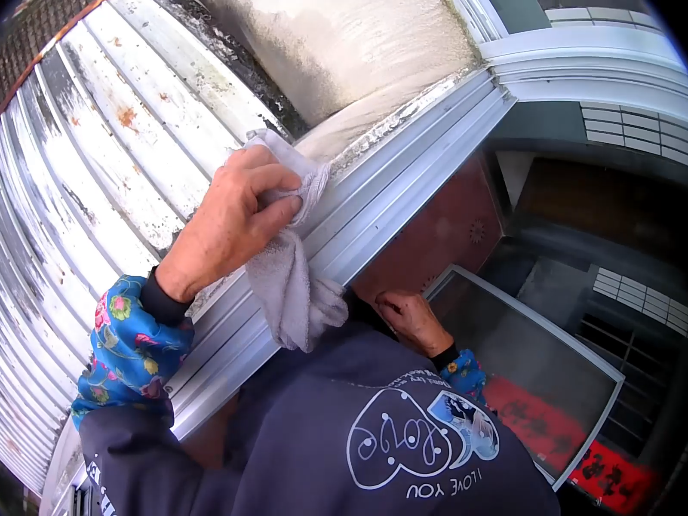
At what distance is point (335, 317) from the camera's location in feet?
0.96

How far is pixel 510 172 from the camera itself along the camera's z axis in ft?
5.04

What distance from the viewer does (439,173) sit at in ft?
1.16

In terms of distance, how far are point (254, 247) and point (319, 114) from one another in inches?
39.96

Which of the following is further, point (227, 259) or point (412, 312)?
point (412, 312)

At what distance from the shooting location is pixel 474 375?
363 millimetres

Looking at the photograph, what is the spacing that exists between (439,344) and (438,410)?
191 mm

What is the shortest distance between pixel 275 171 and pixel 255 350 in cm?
20.5

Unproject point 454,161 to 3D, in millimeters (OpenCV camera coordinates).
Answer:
(168, -146, 360)

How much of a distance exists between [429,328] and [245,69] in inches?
56.07

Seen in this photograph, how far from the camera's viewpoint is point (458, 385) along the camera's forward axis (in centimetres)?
34.6

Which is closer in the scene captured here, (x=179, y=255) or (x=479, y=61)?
(x=179, y=255)

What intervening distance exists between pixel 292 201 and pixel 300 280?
0.08m

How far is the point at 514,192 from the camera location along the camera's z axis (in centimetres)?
165.2

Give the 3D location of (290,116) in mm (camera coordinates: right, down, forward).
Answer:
(-265, -736, 1215)

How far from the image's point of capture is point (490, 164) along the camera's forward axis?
5.018 ft

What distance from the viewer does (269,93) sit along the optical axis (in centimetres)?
113.0

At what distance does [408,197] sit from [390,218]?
39mm

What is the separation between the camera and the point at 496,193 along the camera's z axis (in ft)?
5.43

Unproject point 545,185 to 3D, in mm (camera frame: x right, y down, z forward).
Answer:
(1389, -502, 1381)
